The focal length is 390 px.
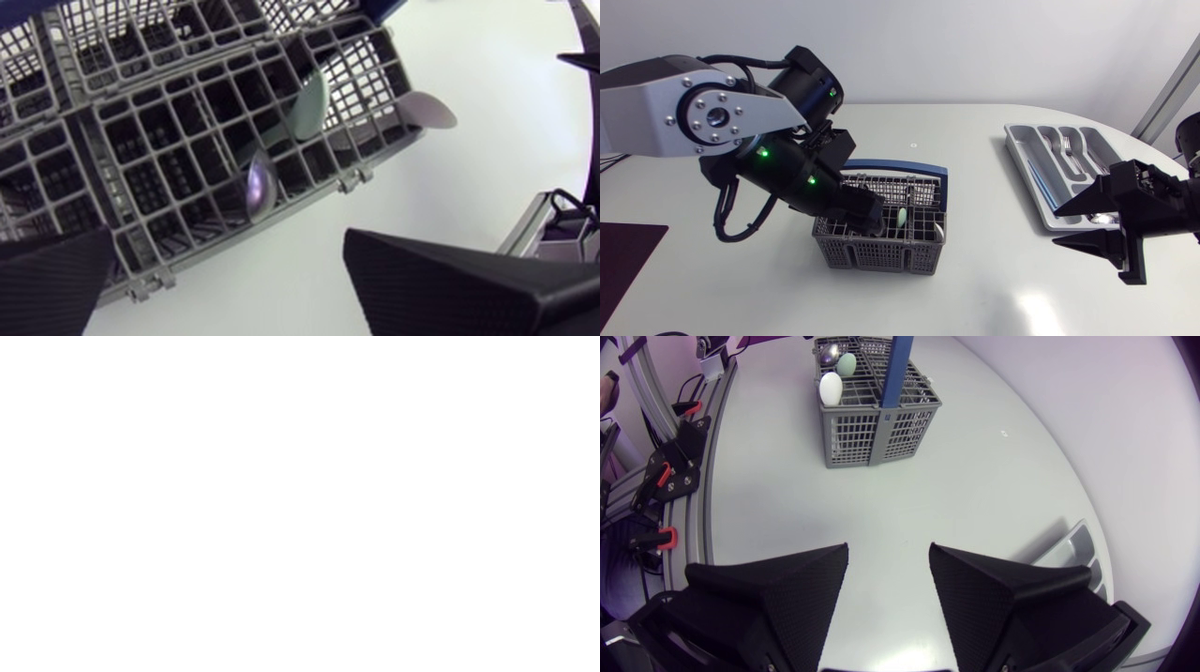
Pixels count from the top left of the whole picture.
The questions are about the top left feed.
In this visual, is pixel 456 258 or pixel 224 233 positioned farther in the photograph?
pixel 224 233

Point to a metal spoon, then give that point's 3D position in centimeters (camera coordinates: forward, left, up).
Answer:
[259, 184], at (13.8, 1.5, -0.6)

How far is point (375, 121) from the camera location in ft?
0.623

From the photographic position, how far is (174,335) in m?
0.244

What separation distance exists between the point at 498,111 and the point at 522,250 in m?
0.168

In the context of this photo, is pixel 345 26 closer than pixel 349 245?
No

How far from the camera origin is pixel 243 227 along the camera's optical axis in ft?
0.494

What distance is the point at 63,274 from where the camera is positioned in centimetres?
7.1

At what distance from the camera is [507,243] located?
397mm

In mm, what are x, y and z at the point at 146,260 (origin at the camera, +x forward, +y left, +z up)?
(138, 58, -37)

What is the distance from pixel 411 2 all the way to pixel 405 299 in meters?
0.385

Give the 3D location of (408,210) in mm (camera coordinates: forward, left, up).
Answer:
(343, -100, -38)

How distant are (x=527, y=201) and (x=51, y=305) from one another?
50.8 centimetres

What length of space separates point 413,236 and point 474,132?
0.480ft

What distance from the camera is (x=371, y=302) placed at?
0.099 metres

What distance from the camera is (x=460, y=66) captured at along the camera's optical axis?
405mm

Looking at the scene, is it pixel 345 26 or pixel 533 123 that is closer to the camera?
pixel 345 26

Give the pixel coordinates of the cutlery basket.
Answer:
(24, 196)

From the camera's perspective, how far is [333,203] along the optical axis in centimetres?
31.0
